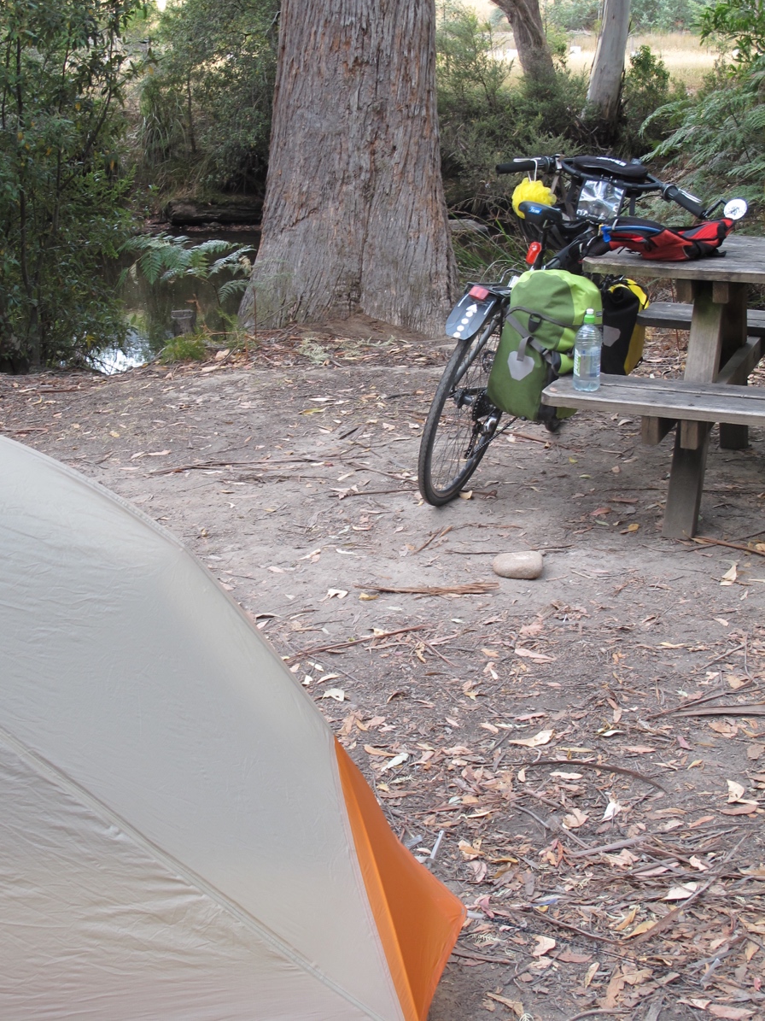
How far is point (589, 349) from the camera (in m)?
4.133
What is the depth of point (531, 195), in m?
4.770
